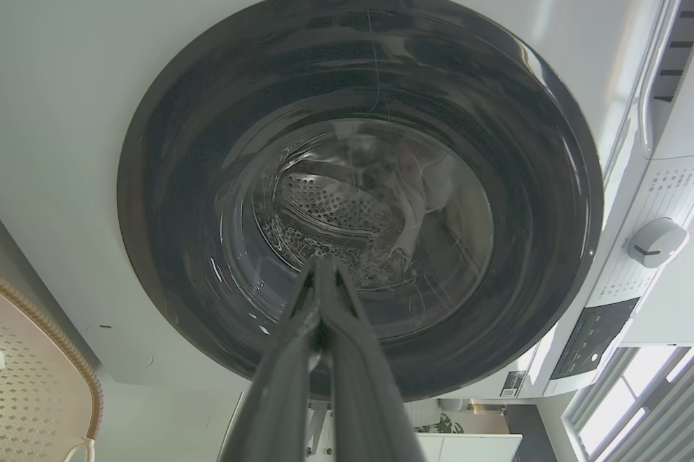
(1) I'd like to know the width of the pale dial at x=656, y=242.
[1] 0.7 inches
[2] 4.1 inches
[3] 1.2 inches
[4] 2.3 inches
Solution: [4] 2.3 inches
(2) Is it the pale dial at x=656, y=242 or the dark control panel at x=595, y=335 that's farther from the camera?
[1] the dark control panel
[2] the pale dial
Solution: [1] the dark control panel
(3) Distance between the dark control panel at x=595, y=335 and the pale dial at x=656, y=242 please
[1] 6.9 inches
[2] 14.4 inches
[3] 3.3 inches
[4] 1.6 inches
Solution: [1] 6.9 inches
